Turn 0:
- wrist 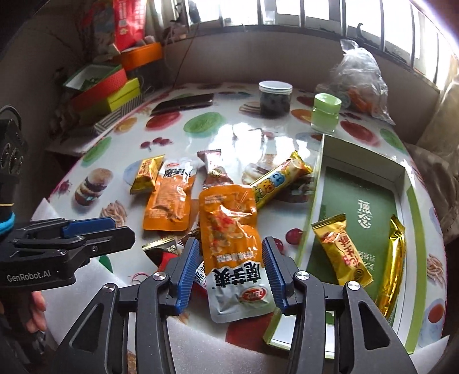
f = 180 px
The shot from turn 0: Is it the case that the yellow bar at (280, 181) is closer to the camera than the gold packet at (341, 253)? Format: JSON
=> {"estimate": false}
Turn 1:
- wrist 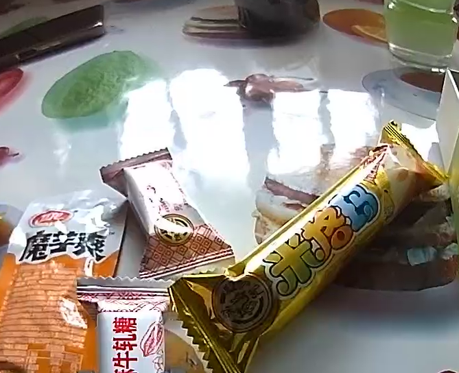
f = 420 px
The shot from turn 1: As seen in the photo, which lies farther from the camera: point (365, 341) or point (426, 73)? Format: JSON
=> {"estimate": "point (426, 73)"}
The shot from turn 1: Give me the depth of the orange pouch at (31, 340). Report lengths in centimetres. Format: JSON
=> {"estimate_cm": 13.2}
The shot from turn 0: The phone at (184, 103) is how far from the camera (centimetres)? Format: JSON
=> {"estimate_cm": 38.9}
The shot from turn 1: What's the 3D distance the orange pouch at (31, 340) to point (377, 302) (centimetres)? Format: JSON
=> {"estimate_cm": 12.7}
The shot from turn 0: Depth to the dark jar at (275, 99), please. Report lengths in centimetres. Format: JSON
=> {"estimate_cm": 30.8}
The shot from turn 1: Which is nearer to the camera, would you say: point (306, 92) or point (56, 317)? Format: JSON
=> {"estimate": "point (56, 317)"}
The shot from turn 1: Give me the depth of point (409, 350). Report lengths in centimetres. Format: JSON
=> {"estimate_cm": 12.9}
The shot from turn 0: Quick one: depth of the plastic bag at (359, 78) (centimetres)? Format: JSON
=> {"estimate_cm": 27.3}
